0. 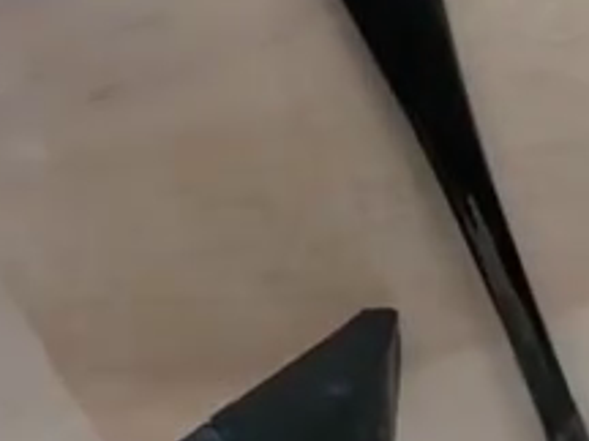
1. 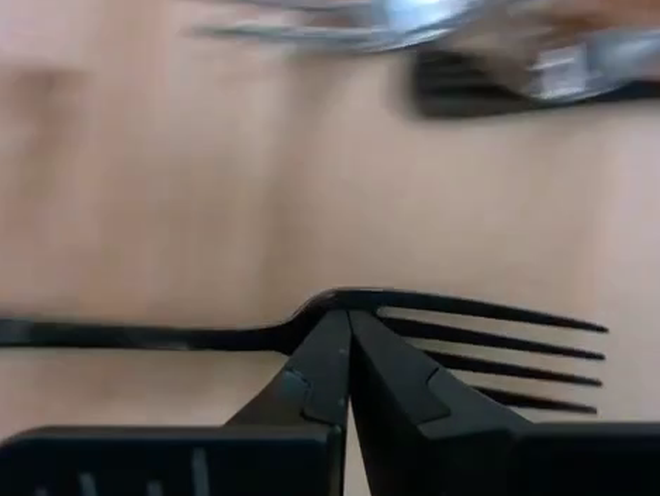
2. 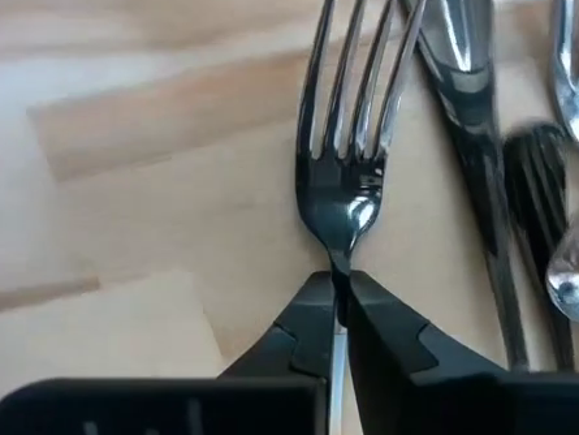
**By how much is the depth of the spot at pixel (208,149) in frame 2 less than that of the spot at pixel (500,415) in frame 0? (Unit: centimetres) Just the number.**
2.1

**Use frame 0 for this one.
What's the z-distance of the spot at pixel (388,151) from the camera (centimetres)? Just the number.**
9.5

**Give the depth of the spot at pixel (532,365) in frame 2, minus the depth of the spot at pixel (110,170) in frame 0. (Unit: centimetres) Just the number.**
2.1

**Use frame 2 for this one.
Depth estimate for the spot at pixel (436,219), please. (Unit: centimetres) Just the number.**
10.3

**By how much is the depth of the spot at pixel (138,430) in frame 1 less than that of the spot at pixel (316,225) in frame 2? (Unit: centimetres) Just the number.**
6.3

